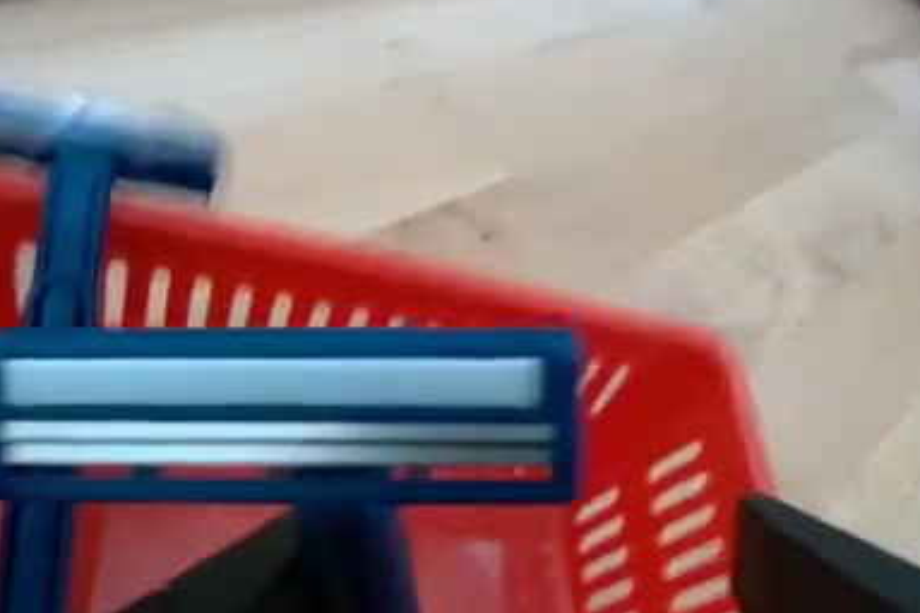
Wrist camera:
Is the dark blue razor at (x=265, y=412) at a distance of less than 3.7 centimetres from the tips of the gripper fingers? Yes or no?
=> No.
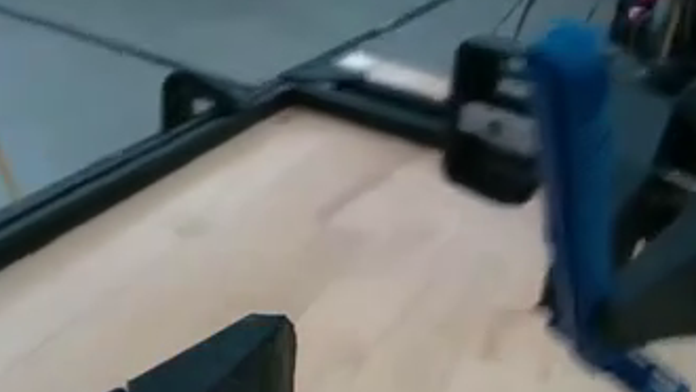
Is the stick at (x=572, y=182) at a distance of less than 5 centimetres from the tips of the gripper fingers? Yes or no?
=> Yes.
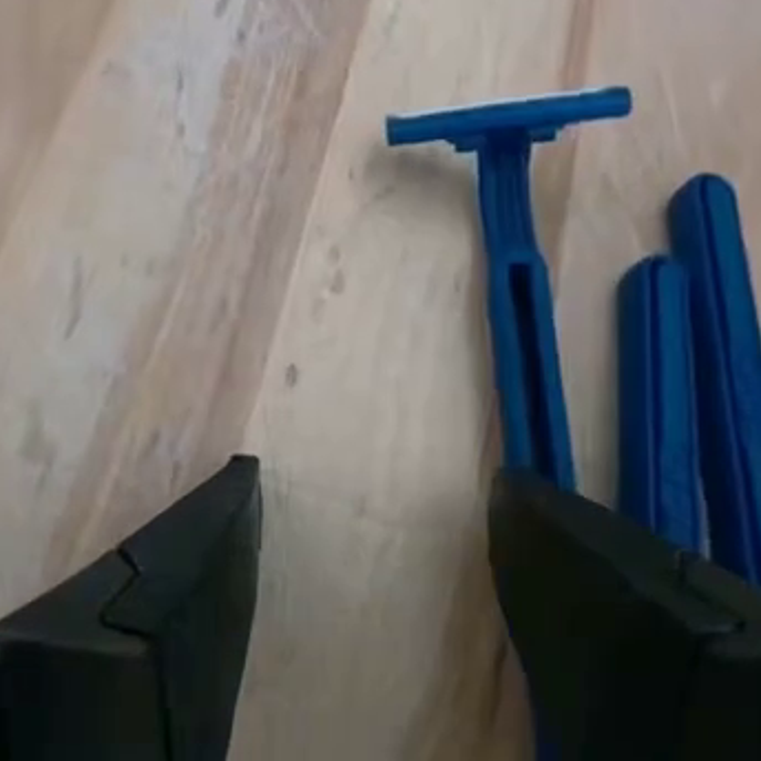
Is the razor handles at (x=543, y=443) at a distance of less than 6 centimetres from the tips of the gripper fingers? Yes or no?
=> Yes.
